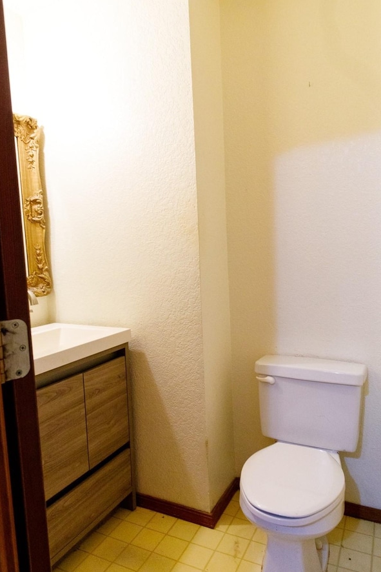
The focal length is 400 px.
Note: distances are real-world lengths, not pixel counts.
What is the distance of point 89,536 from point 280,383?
1.07 metres

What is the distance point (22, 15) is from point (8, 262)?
1.94 m

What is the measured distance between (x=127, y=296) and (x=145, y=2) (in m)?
1.23

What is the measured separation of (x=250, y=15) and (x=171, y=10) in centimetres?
40

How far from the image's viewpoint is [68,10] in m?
1.86

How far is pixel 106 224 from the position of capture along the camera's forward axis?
6.19 ft

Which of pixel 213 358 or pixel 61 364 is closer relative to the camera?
pixel 61 364

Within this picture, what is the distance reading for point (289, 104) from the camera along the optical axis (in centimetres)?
177

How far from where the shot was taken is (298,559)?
1.34 meters

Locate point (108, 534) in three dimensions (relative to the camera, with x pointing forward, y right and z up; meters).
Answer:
(1.72, -0.36, -1.09)

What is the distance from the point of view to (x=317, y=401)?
1.64m

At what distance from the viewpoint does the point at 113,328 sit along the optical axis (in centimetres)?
186

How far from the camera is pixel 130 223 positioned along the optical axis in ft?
5.98

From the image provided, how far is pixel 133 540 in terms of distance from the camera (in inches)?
66.0

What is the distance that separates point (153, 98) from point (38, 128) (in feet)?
2.17

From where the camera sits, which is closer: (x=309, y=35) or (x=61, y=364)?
(x=61, y=364)

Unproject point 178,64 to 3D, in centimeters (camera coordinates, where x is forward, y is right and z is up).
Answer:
(162, -5, 89)

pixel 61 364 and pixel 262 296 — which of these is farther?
pixel 262 296

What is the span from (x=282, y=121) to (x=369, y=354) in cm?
108

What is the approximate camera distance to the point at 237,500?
1.94 meters

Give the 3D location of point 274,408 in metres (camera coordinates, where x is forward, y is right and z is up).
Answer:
(1.72, 0.37, -0.53)
